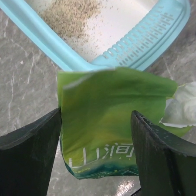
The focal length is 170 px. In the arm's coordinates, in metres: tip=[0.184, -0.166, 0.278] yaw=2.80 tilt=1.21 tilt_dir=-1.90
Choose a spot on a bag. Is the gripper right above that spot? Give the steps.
Bag: at (103, 91)
Going straight down, the gripper lands at: (105, 137)
Offset right in the picture ≈ 0.007 m
Offset up in the picture ≈ 0.019 m
Picture right, in the arm's axes = (cos(yaw), sin(yaw)) = (cos(2.80), sin(2.80)) = (-0.942, 0.335)
Picture up, in the arm's axes = (-sin(yaw), cos(yaw)) = (-0.335, -0.942)
Move = offset right × picture right + offset up × picture up = 0.007 × (-0.942, 0.335) + 0.019 × (-0.335, -0.942) = (-0.013, -0.016) m
New position = tip + move = (0.184, -0.166) + (-0.013, -0.016) = (0.171, -0.182) m
Length of the move = √((-0.013)² + (-0.016)²) = 0.021 m
Lined up (within 0.02 m)? 0.021 ≥ 0.02, so no
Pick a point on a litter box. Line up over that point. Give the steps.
Litter box: at (21, 21)
Going straight down, the gripper lands at: (105, 137)
Offset right in the picture ≈ -0.194 m
Offset up in the picture ≈ 0.250 m
Picture right, in the arm's axes = (cos(yaw), sin(yaw)) = (cos(2.80), sin(2.80)) = (-0.942, 0.335)
Picture up, in the arm's axes = (-sin(yaw), cos(yaw)) = (-0.335, -0.942)
Move = offset right × picture right + offset up × picture up = -0.194 × (-0.942, 0.335) + 0.250 × (-0.335, -0.942) = (0.099, -0.300) m
New position = tip + move = (0.184, -0.166) + (0.099, -0.300) = (0.283, -0.466) m
Length of the move = √(0.099² + (-0.300)²) = 0.316 m
Lined up to begin with (within 0.02 m)? 0.316 ≥ 0.02, so no
